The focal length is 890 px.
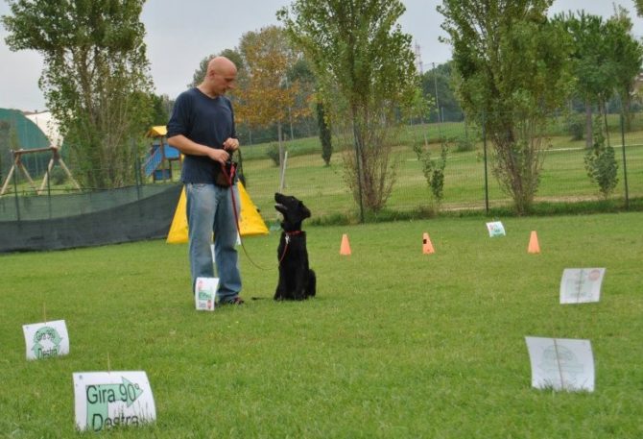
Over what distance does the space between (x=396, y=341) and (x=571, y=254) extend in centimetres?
575

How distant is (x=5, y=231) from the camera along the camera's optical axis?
18469 millimetres

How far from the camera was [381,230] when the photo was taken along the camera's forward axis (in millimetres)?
17266

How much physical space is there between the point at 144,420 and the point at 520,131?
16.0 meters

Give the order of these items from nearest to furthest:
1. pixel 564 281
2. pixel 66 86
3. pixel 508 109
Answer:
pixel 564 281 < pixel 508 109 < pixel 66 86

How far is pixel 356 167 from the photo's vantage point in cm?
2025

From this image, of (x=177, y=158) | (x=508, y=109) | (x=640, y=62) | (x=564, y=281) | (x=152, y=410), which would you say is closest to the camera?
(x=152, y=410)

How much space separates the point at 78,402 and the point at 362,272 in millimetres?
6508

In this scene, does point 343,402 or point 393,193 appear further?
point 393,193

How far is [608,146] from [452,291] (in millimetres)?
12461

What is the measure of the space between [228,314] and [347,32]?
546 inches

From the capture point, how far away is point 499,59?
18625mm

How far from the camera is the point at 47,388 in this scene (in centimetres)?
464

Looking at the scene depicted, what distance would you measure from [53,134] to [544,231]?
23.1 m

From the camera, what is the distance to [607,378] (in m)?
4.22

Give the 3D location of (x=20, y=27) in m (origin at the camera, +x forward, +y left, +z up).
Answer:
(22.31, 7.52, 4.80)

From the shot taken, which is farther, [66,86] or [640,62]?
[640,62]

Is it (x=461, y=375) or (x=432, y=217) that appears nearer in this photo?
(x=461, y=375)

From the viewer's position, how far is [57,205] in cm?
1916

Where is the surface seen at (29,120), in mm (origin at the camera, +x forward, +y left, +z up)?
(52250, 17109, 5787)

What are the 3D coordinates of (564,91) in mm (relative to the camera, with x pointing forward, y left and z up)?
(18297, -4988, 2617)

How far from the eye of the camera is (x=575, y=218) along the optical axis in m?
17.1

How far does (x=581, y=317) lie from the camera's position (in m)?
5.96
